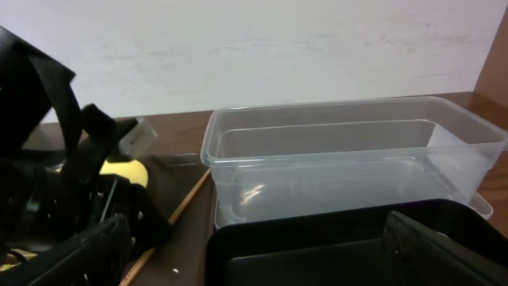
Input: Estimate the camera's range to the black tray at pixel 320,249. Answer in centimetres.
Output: roughly 27.0 cm
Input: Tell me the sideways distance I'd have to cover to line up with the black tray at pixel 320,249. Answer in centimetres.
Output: right 7.1 cm
